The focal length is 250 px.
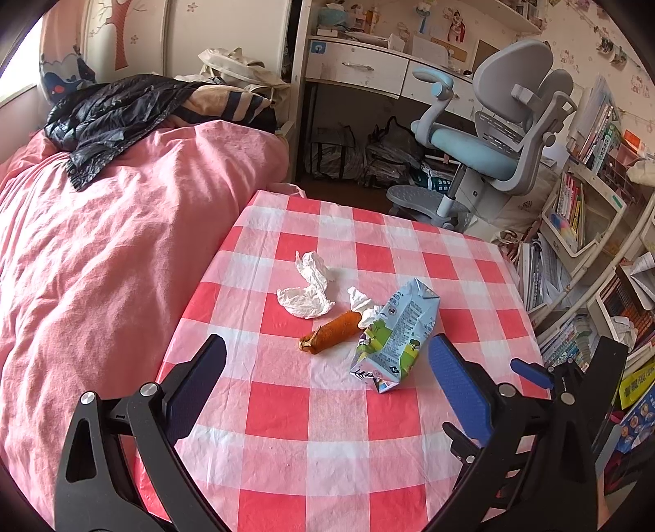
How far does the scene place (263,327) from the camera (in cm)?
25.6

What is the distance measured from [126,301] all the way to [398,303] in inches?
11.42

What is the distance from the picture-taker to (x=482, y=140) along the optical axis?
56.0cm

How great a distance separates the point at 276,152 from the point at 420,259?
1.285 ft

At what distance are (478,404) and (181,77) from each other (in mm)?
1064

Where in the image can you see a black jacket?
[111, 119]

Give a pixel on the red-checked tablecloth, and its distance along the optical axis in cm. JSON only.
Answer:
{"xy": [328, 430], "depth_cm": 19.1}

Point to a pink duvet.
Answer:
(102, 246)

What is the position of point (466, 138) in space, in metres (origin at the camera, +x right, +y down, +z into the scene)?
(0.411, -0.373, 0.583)

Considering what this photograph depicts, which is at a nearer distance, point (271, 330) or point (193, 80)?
point (271, 330)

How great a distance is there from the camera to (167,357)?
0.205 m

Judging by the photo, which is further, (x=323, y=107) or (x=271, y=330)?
(x=323, y=107)

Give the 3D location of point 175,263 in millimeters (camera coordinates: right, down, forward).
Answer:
(-178, -4, 262)

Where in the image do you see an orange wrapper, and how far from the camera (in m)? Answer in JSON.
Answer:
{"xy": [332, 332], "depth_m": 0.248}

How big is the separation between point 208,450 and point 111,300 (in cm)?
17.8

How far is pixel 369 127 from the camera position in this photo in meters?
1.369

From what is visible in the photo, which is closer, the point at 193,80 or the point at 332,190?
the point at 193,80

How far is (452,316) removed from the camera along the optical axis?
0.994 ft

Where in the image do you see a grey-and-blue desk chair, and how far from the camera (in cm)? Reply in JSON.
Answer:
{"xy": [491, 139], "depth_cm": 54.9}

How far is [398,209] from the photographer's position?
3.660 feet

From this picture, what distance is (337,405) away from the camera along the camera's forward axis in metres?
0.210

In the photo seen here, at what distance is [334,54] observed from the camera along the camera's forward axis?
73.0 centimetres

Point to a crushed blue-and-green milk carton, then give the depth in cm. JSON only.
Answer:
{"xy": [395, 334], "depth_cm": 23.8}
